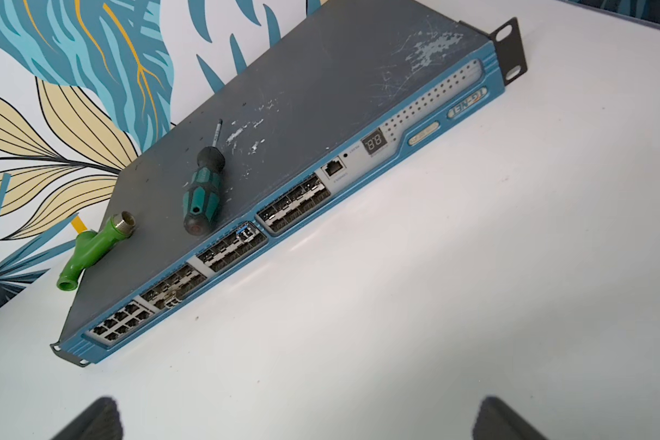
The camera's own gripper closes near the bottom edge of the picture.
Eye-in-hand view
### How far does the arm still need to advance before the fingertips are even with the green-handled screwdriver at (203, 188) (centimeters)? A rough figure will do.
Something like 22cm.

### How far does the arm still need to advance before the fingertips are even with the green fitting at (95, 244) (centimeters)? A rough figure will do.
Something like 28cm.

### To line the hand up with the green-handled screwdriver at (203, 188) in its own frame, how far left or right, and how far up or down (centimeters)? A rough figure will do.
Shift 8cm left and 4cm down.

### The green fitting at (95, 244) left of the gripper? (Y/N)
Y

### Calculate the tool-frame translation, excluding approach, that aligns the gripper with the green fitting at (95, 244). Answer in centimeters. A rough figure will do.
It's 22cm left and 13cm down.

